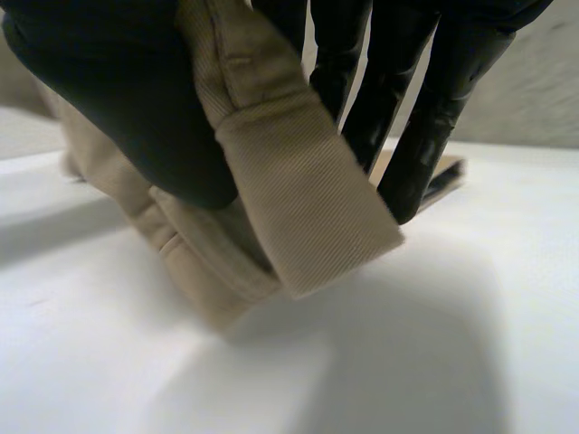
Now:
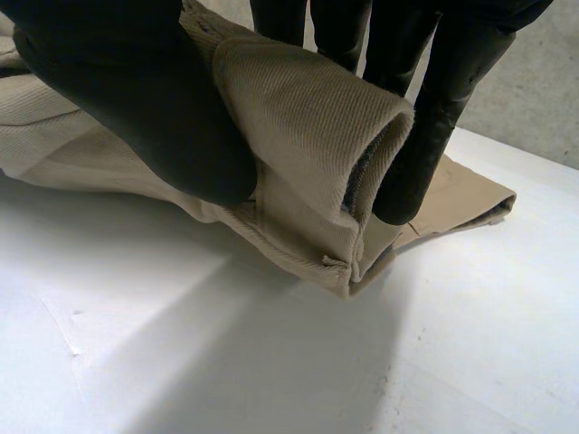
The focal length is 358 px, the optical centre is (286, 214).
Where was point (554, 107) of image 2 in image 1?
out of view
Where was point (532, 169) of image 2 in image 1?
out of view
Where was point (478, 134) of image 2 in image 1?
out of view
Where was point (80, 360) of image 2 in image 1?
out of view
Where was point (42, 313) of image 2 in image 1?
out of view
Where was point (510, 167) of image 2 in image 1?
out of view
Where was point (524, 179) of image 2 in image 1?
out of view
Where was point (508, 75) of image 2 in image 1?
out of view
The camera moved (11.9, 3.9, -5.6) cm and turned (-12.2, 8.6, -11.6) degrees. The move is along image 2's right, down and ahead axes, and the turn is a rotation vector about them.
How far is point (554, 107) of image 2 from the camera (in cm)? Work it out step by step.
In image 1: out of view, so can't triangulate
Depth ≈ 52.7 cm
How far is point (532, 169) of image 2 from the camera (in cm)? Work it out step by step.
In image 1: out of view, so can't triangulate
Depth ≈ 48.8 cm
